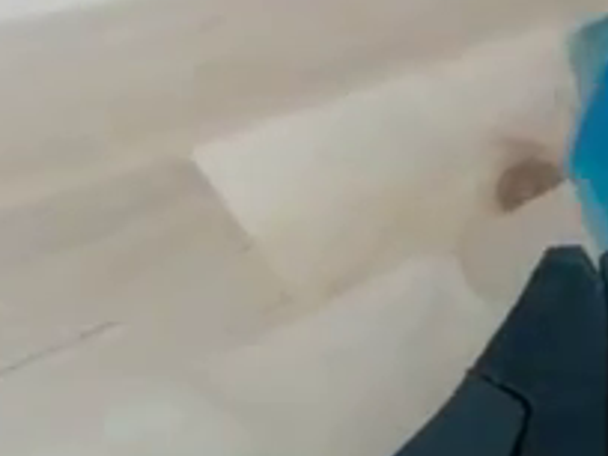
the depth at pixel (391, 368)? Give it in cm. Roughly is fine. ~20 cm
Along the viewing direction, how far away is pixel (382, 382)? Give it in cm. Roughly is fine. ~20 cm
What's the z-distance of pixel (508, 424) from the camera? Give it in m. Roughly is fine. ~0.07 m
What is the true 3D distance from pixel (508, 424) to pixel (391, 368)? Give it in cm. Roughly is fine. ~13 cm
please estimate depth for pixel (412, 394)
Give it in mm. ~195 mm
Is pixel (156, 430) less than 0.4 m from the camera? yes
